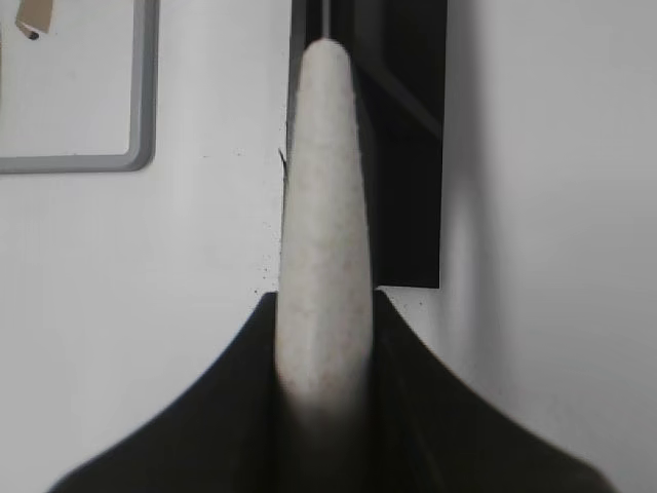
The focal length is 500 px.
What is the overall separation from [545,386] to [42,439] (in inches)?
11.18

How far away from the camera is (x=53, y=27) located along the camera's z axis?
300 mm

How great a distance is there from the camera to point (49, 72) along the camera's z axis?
300 millimetres

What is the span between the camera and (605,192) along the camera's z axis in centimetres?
24.5

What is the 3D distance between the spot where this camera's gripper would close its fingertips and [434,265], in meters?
0.146

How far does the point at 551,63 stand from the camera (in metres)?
0.252

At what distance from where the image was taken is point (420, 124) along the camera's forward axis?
0.225 meters

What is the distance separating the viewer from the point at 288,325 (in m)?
0.092

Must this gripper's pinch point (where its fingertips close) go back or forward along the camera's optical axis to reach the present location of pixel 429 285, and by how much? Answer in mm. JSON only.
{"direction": "forward", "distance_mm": 136}

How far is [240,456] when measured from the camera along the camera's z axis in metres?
0.061

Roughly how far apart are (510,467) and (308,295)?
0.045 metres

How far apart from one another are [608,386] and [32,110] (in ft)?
1.137

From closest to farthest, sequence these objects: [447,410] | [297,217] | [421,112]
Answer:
[447,410], [297,217], [421,112]

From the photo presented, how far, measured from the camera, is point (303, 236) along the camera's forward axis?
98 millimetres

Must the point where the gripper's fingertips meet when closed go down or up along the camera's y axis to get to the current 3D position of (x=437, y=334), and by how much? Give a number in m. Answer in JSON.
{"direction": "down", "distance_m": 0.029}

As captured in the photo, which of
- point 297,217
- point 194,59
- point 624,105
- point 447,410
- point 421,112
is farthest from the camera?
point 194,59

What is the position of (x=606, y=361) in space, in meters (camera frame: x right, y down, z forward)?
(0.131, 0.064, 0.242)

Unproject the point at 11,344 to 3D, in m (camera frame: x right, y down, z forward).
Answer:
(-0.192, 0.070, 0.306)

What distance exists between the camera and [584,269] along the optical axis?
0.245m

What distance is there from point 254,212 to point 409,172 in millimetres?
87

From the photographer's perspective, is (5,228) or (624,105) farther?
(5,228)

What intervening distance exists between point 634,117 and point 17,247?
346 millimetres

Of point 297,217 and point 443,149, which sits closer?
point 297,217

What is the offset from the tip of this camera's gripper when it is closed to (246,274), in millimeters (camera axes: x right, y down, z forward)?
(-45, 1, 157)

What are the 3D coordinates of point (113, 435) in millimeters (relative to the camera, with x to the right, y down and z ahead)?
(-124, 119, 291)

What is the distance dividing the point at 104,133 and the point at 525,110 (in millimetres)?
231

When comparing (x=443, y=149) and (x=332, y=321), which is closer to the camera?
(x=332, y=321)
